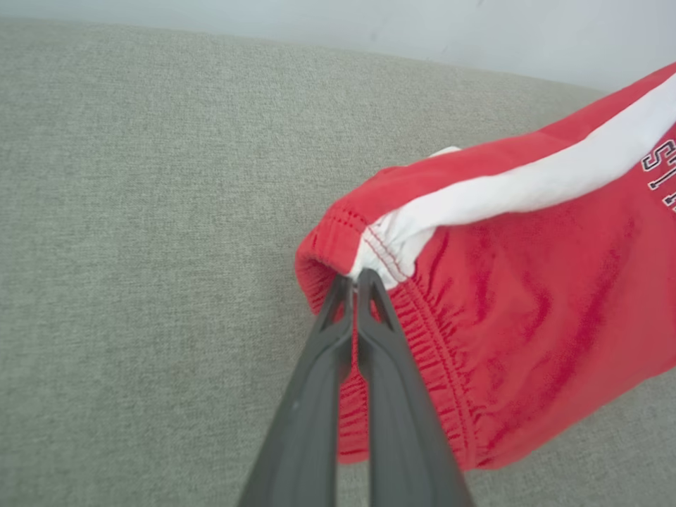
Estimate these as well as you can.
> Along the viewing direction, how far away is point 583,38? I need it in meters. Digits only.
0.451
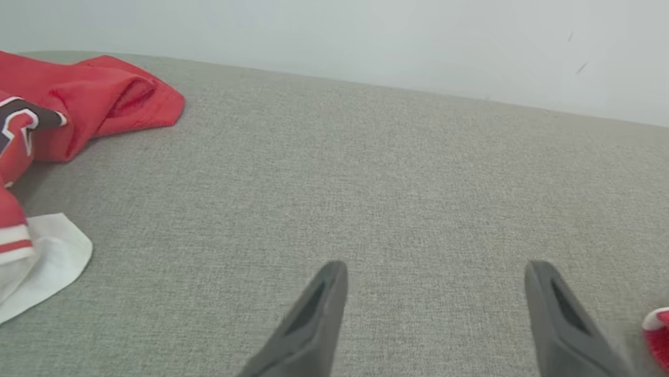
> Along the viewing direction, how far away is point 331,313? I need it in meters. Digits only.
0.095
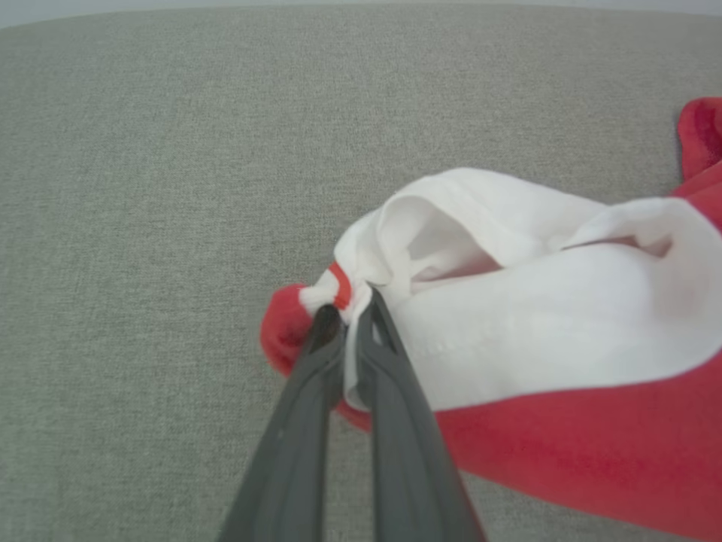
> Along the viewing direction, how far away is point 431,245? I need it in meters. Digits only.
0.110
